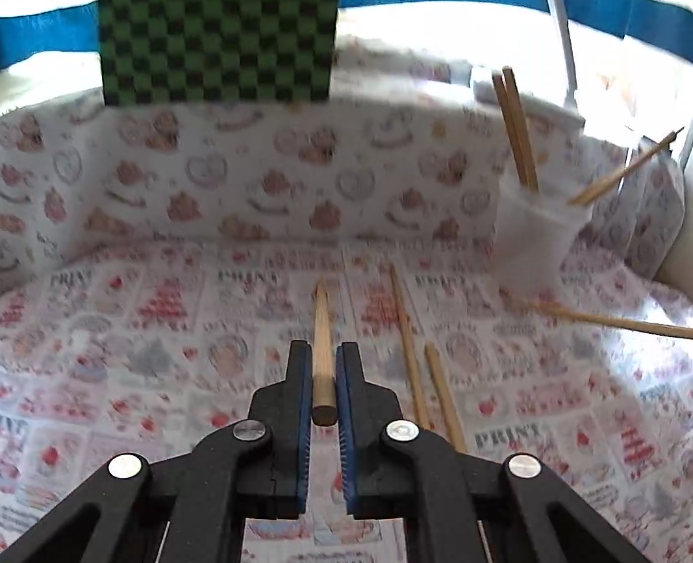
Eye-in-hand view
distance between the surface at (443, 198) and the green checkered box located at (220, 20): 0.263 m
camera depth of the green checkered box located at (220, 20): 0.218 m
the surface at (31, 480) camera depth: 0.160 m
